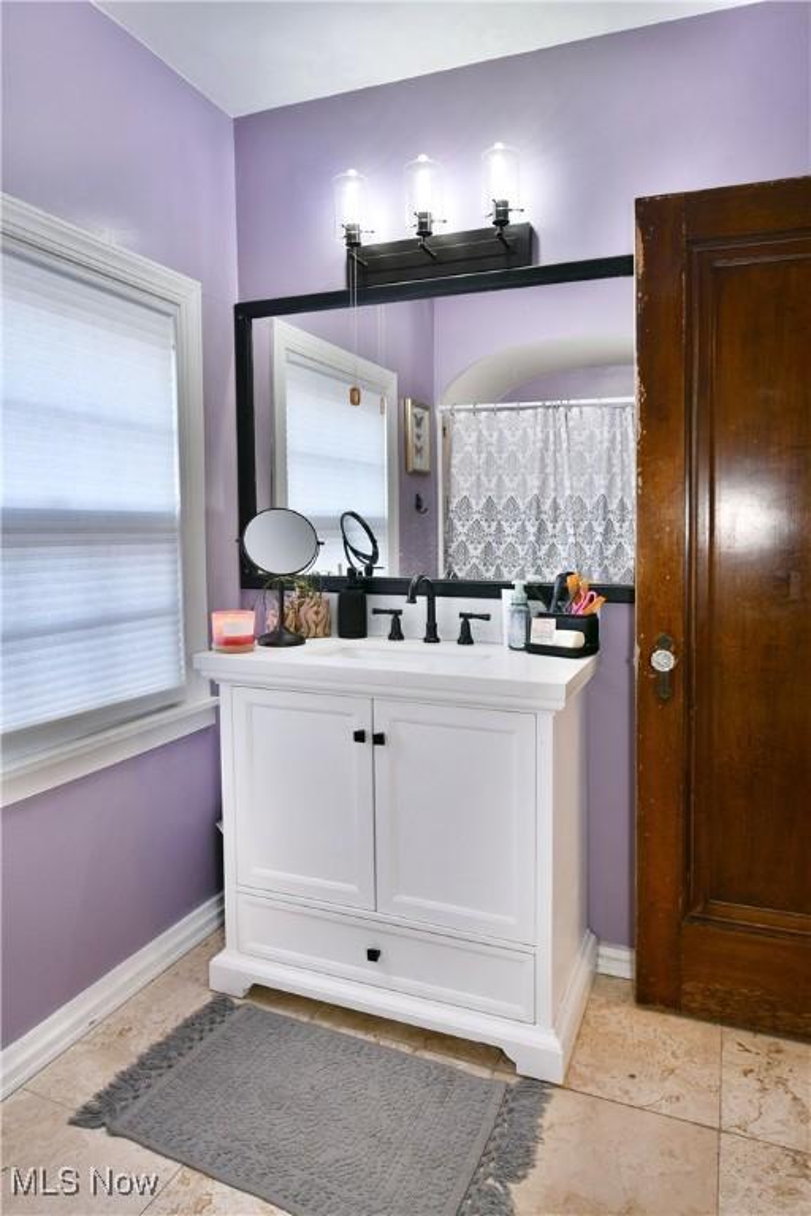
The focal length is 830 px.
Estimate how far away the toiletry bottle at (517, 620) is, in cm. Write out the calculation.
Edges: (519, 581), (519, 651)
Physical size ≈ 19.0 cm
Size in the image = 651 - 581 = 70 px
Distance from the camera = focal length × physical size / size in the image = 830 × 19.0 / 70 = 225.3 cm
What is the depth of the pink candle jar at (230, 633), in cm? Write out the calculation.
Edges: (211, 631), (255, 631)
Physical size ≈ 11.9 cm
Size in the image = 255 - 211 = 44 px
Distance from the camera = focal length × physical size / size in the image = 830 × 11.9 / 44 = 224.5 cm
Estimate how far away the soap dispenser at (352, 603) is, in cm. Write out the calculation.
Edges: (352, 568), (352, 639)
Physical size ≈ 21.7 cm
Size in the image = 639 - 568 = 71 px
Distance from the camera = focal length × physical size / size in the image = 830 × 21.7 / 71 = 253.7 cm
